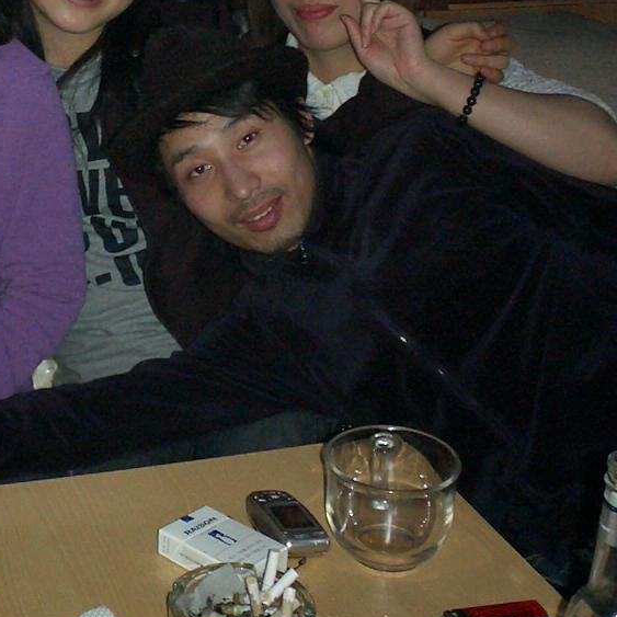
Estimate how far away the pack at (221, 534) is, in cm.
120.5
